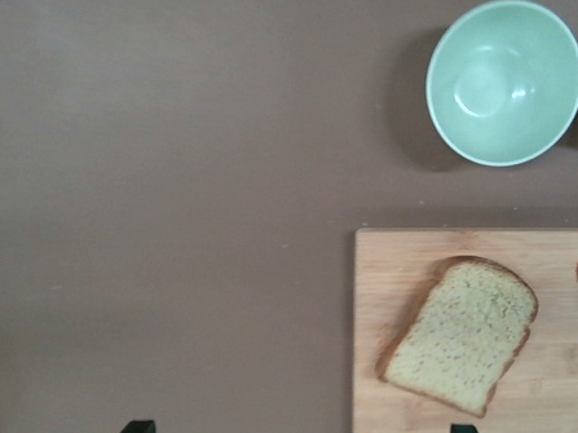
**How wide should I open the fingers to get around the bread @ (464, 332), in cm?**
10.7 centimetres, roughly.

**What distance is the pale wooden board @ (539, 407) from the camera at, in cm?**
49.7 centimetres.

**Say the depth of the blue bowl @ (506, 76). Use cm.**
Approximately 40.9 centimetres.

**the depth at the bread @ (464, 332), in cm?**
I'd say 45.5 centimetres.

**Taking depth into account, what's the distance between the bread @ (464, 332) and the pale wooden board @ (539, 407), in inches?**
It's about 5.0 inches.

